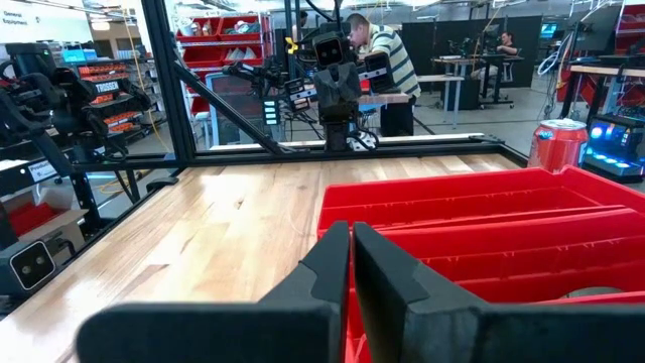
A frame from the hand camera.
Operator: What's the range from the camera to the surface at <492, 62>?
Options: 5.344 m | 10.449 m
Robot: 5.344 m
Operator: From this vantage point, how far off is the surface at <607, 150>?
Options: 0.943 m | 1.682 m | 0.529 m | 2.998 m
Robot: 2.998 m
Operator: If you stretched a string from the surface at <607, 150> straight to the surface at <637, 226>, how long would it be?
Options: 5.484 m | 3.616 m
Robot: 3.616 m
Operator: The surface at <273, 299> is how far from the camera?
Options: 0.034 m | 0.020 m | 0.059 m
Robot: 0.059 m
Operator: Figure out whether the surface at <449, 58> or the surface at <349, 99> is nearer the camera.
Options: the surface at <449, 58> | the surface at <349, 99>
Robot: the surface at <349, 99>
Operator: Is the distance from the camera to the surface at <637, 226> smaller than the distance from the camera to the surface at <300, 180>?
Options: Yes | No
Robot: Yes
